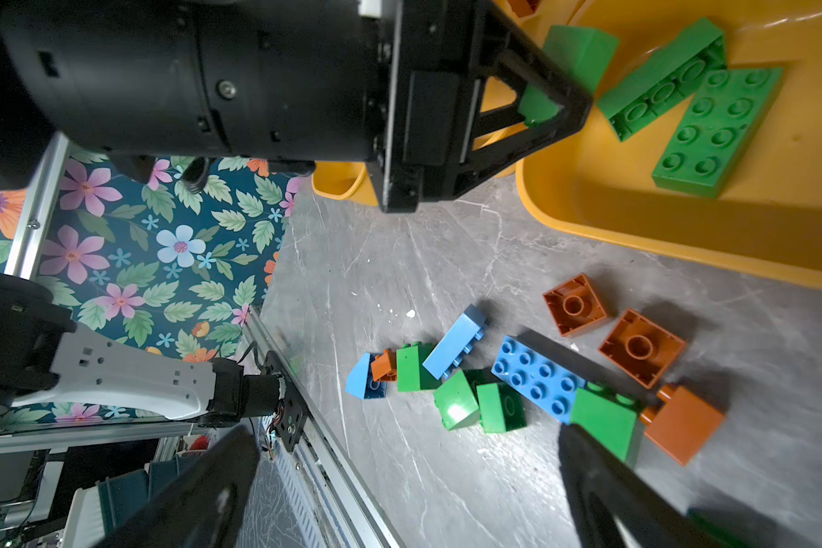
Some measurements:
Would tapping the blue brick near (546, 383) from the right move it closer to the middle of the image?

yes

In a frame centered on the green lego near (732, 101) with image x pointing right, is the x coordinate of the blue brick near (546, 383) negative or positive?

negative

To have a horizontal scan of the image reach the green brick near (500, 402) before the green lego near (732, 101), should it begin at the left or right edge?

left

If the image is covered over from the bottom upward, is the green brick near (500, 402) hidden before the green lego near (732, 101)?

yes

